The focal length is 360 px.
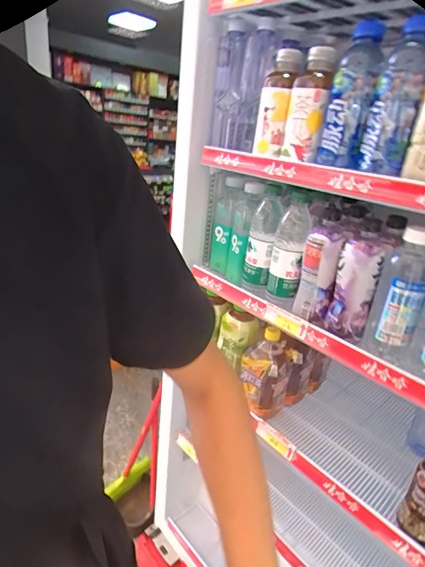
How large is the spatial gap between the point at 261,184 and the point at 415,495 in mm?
575

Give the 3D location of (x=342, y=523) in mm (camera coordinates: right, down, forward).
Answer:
(313, 574, 872)

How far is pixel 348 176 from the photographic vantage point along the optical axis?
1.712 ft

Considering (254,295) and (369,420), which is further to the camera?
(369,420)

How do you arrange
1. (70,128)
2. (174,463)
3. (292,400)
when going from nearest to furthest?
1. (70,128)
2. (292,400)
3. (174,463)

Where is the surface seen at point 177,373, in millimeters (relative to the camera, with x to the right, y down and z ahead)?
(-38, 98, 395)

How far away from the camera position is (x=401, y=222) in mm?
567

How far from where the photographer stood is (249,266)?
28.34 inches

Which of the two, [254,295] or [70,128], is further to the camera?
[254,295]

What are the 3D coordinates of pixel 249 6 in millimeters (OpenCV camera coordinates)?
(61, -453, 594)

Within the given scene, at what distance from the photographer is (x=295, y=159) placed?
23.59 inches

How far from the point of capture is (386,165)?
19.68 inches

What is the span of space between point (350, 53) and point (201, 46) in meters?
0.306

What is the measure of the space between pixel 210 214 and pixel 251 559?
657mm

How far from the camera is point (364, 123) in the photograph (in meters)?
0.525

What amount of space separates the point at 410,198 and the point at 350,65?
0.226 m

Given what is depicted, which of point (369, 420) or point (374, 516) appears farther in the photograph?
point (369, 420)

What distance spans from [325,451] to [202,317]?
1.857 ft

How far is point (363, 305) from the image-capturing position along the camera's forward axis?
0.571 metres

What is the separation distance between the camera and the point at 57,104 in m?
0.215

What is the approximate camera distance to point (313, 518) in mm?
864

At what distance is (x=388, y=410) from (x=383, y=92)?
27.28 inches

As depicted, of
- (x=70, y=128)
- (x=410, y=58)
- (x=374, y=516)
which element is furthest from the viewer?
(x=374, y=516)
